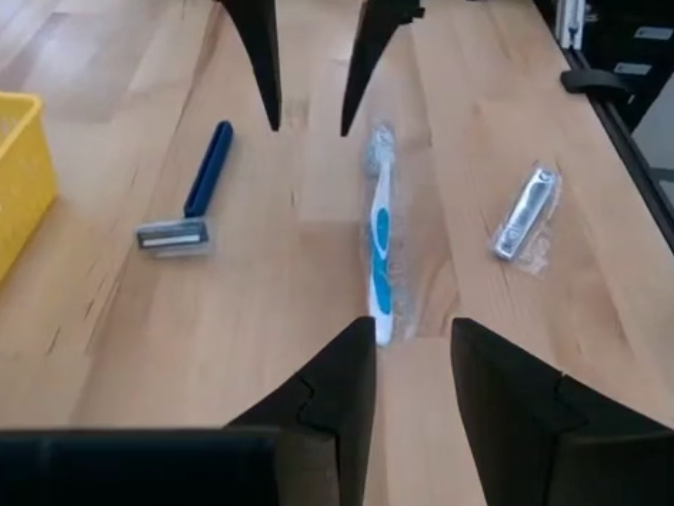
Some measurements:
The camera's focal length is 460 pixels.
### Would moving the dark blue razor @ [196, 189] leftward in the camera view bring it horizontally closer to the small silver tube @ [527, 213]?
no

### Suppose the dark blue razor @ [196, 189] was accidentally set down in the small silver tube @ [527, 213]'s spot. To return it, should it go left or right in this view?
left

